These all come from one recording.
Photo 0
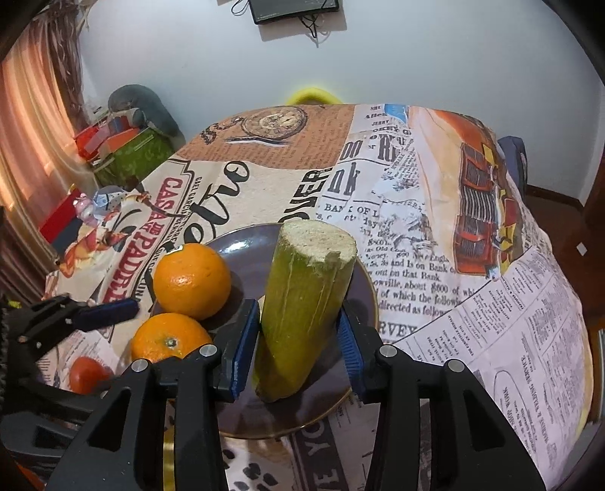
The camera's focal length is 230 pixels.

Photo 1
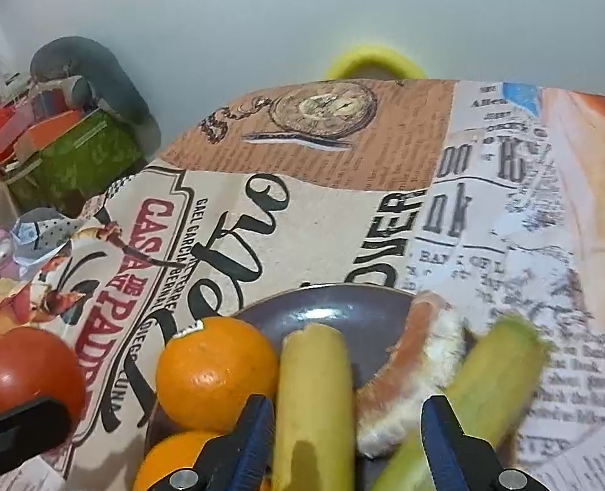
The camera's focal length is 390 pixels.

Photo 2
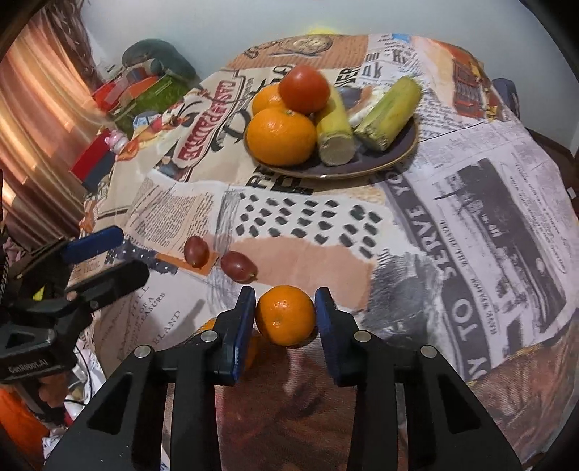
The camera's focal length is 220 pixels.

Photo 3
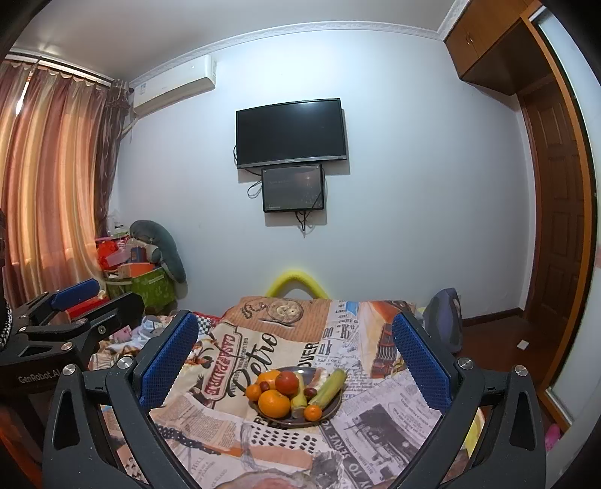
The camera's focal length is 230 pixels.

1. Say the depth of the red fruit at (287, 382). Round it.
I'd say 0.40 m.
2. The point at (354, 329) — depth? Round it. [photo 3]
I'd estimate 0.67 m.
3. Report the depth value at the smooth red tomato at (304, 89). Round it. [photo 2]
Somewhere near 0.16 m.
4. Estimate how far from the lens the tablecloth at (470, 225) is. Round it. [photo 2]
0.13 m.
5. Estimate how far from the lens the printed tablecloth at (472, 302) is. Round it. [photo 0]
About 0.15 m from the camera.
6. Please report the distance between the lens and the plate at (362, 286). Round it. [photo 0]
It's 0.17 m away.
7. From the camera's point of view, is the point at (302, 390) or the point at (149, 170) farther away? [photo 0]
I'd go with the point at (149, 170).
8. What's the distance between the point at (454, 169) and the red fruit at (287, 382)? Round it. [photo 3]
About 1.68 m, straight-line.
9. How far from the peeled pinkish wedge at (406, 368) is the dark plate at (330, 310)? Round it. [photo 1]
About 0.07 m.
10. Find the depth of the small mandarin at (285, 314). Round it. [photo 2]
Looks like 0.11 m.
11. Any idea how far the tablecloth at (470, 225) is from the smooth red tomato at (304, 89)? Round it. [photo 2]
roughly 0.18 m
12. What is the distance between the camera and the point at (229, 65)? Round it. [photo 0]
Roughly 0.91 m from the viewpoint.
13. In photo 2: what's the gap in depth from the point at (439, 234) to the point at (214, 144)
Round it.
Just about 0.14 m.
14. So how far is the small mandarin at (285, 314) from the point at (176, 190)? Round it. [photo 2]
It comes to 0.23 m.
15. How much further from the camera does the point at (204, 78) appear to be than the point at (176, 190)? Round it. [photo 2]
The gap is 0.95 m.
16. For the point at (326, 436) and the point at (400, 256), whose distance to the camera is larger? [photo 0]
The point at (400, 256) is further away.
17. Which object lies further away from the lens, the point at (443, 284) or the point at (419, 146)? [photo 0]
The point at (419, 146) is the farther one.
